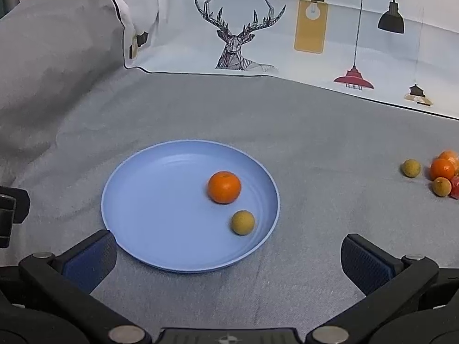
> If the image were rotated 90 degrees clockwise, would the small yellow fruit located at column 242, row 222 be below or above the small yellowish fruit located at column 442, row 187?
above
> If a pan meant to centre the small yellowish fruit located at column 442, row 187 went the right way but far too far, which edge of the view would the small yellowish fruit located at column 442, row 187 drift toward, right or left?
left
